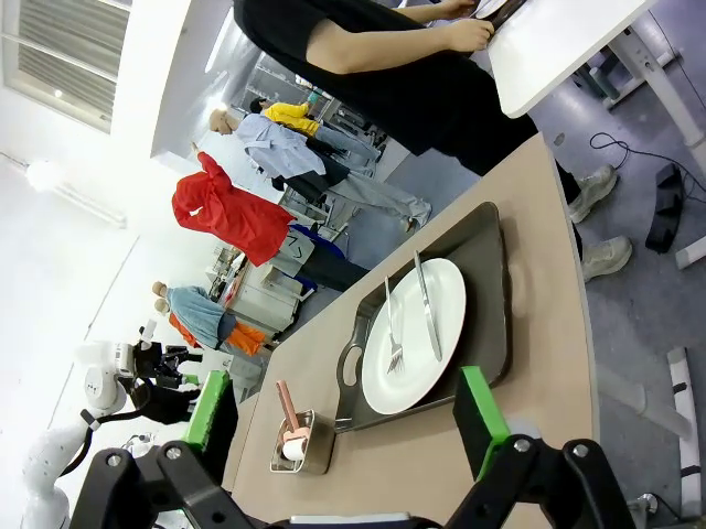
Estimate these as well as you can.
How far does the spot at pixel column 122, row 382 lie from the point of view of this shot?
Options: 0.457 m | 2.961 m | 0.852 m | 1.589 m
0.852 m
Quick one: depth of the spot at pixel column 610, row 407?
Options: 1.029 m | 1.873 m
1.029 m
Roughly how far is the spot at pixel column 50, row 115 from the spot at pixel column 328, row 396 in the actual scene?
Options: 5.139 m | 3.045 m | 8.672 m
5.139 m
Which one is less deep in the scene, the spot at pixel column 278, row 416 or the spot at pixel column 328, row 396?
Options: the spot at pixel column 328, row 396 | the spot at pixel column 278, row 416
the spot at pixel column 328, row 396
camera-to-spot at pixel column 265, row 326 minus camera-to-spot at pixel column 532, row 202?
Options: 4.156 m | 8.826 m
4.156 m
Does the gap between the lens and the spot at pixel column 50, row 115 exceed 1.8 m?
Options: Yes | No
Yes
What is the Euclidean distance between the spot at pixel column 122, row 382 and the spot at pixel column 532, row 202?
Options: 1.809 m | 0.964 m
0.964 m
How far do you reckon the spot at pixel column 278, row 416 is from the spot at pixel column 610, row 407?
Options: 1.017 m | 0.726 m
1.017 m
